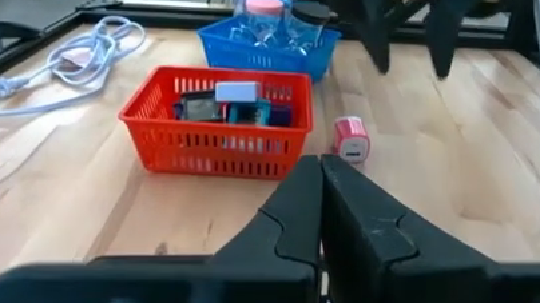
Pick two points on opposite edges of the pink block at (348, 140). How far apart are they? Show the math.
Real size ≈ 3.1 cm
Edges: (334, 140), (369, 140)
Size in the image = 369 - 334 = 35 px
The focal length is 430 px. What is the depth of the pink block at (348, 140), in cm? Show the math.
Depth = focal length * real size / size in the image = 430 * 3.1 / 35 = 38.1 cm
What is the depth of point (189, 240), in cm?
30.2
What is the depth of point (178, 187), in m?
0.354
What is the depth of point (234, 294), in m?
0.035
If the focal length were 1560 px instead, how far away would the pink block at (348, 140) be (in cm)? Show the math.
Depth = focal length * real size / size in the image = 1560 * 3.1 / 35 = 138.2 cm
